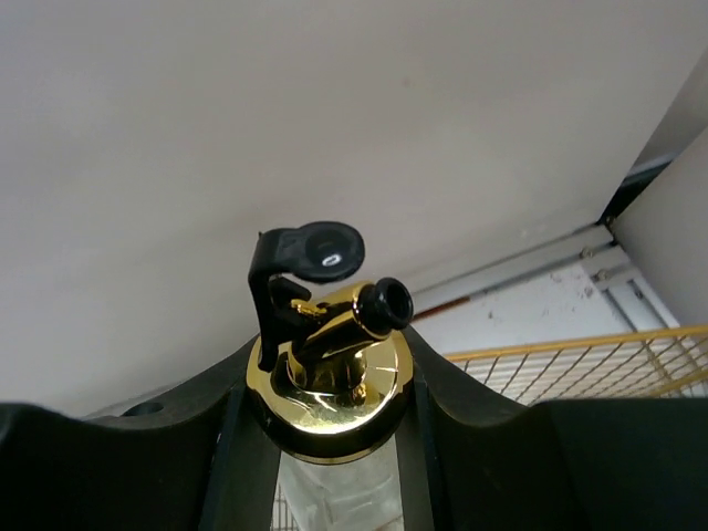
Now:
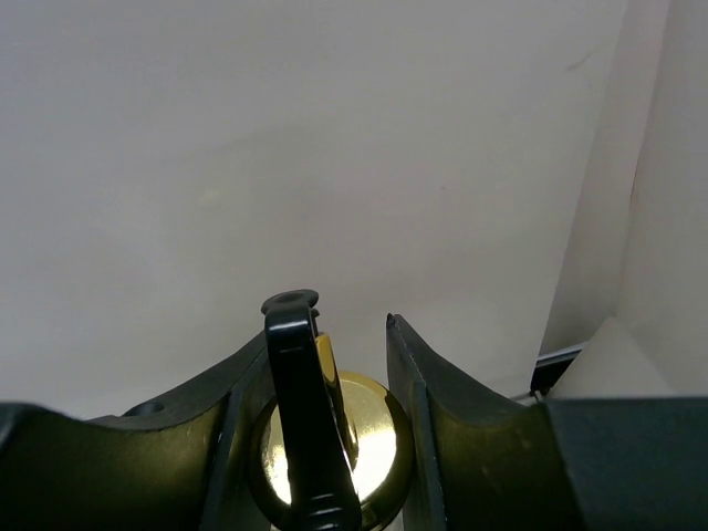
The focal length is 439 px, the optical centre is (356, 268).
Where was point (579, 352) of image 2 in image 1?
[666, 166]
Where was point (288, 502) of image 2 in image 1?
moved
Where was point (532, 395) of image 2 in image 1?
[600, 224]
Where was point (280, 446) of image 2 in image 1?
moved
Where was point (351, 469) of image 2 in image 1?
moved
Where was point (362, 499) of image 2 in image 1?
moved
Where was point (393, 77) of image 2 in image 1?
out of view
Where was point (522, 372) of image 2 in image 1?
[605, 191]
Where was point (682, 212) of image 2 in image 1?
out of view
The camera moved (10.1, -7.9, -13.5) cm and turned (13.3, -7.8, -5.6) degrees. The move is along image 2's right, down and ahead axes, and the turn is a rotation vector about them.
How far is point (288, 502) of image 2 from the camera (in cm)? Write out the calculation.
Same point in image 1: it moved, so can't triangulate
Estimated depth ≈ 8.5 cm
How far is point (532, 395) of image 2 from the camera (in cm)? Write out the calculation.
Same point in image 1: (600, 224)
Lens distortion: small
Without the rotation = (600, 224) rotated by (-13.3, 7.8, 5.6) degrees = (687, 357)
Parallax in x = 687 − 532 = 155 px
Pixels from centre = 687 − 356 = 331 px
Depth = (focal length × move right − pixels from centre × move ahead) ÷ parallax = (439 × 10.1 − 331 × (-13.5)) ÷ 155 = (4433.9 − (-4468.5)) ÷ 155 = 8902.4 ÷ 155 = 57.4 cm
